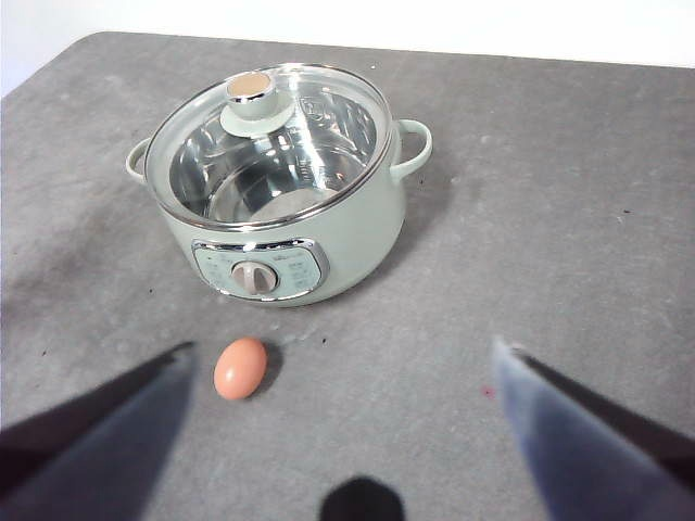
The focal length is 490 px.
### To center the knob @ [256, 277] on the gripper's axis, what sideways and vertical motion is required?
3.3 inches to the left and 3.7 inches down

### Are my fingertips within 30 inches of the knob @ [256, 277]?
yes

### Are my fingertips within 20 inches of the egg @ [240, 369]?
yes

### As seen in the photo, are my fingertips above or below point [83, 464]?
above

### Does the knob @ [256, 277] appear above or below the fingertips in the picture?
above

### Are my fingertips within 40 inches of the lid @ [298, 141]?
yes

